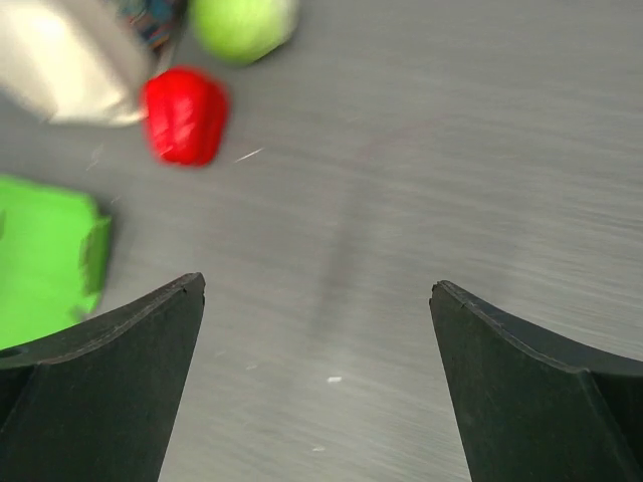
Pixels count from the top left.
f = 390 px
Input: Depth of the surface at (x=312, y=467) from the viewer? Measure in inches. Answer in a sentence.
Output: In this image, the depth of the surface at (x=312, y=467) is roughly 14 inches.
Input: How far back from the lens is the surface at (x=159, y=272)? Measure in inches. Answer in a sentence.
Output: Looking through the camera, the surface at (x=159, y=272) is about 16 inches away.
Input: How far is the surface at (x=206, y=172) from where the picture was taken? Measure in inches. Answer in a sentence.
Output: The surface at (x=206, y=172) is at a depth of 16 inches.
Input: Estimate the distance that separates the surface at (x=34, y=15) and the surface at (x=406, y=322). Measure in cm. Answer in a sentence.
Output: The segment joining the surface at (x=34, y=15) and the surface at (x=406, y=322) has a length of 40 centimetres.
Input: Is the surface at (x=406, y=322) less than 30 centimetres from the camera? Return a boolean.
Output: false
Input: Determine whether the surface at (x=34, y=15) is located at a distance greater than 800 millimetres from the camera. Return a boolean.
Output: false
